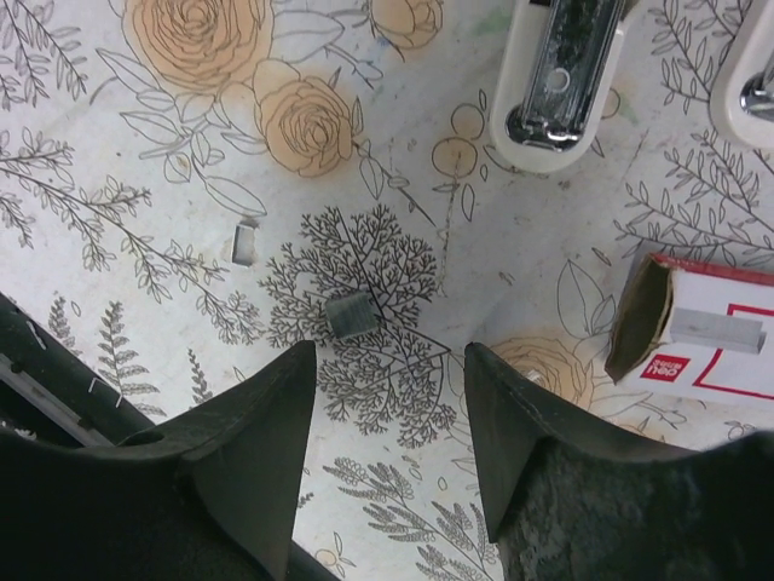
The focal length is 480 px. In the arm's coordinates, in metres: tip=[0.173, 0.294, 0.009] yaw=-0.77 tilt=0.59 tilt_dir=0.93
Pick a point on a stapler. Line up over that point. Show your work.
Stapler: at (565, 42)
Spot straight below the gripper: (390, 349)
Error right in the image ≈ 0.044 m
Error up in the image ≈ 0.086 m
Image right, in the arm's axes = (cos(yaw), sin(yaw)) = (cos(-0.77), sin(-0.77)) = (0.718, -0.696)
Image up, in the arm's axes = (-sin(yaw), cos(yaw)) = (0.696, 0.718)
Move = error right × image right + error up × image up = 0.044 × (0.718, -0.696) + 0.086 × (0.696, 0.718) = (0.091, 0.031) m
New position = tip + move = (0.173, 0.294) + (0.091, 0.031) = (0.264, 0.325) m
Length of the move = √(0.091² + 0.031²) = 0.096 m
Lined up before the move (within 0.02 m)? 0.096 ≥ 0.02, so no
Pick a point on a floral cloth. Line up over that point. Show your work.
Floral cloth: at (167, 124)
Spot straight below the gripper: (390, 349)
Error right in the image ≈ -0.065 m
Error up in the image ≈ 0.070 m
Image right, in the arm's axes = (cos(yaw), sin(yaw)) = (cos(-0.77), sin(-0.77)) = (0.718, -0.696)
Image up, in the arm's axes = (-sin(yaw), cos(yaw)) = (0.696, 0.718)
Move = error right × image right + error up × image up = -0.065 × (0.718, -0.696) + 0.070 × (0.696, 0.718) = (0.002, 0.096) m
New position = tip + move = (0.173, 0.294) + (0.002, 0.096) = (0.175, 0.390) m
Length of the move = √(0.002² + 0.096²) = 0.096 m
Lined up before the move (within 0.02 m)? 0.096 ≥ 0.02, so no
